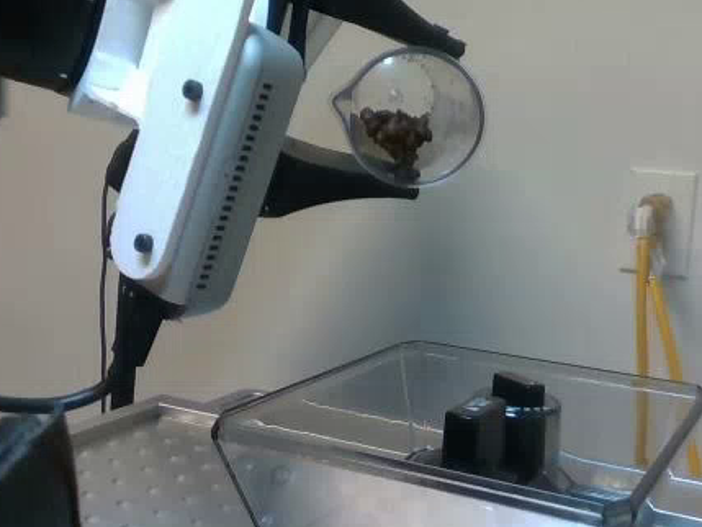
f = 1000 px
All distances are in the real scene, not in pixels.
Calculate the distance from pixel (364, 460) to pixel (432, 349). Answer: about 0.157 metres
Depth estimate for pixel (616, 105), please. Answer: about 1.145 metres
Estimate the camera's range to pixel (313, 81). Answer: about 1.311 metres
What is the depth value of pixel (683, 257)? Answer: about 1.121 metres
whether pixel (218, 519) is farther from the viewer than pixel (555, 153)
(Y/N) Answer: N
